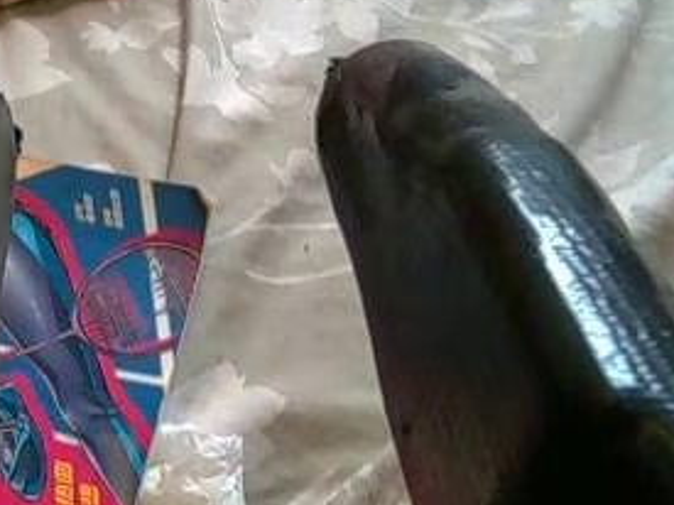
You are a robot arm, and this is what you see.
Q: What is the Euclidean distance between the spot at pixel (79, 204) and the crumpled white scrap at (172, 503)? (Unit: centimeters)
A: 11.7 centimetres.
Q: Camera distance of the spot at pixel (64, 273)? (Unit: centimeters)
A: 34.7 centimetres.
Q: Depth of the spot at pixel (628, 113) from the viewer? (Unit: centimeters)
A: 44.0 centimetres.
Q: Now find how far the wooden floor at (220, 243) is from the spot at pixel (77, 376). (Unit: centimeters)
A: Not in this picture.
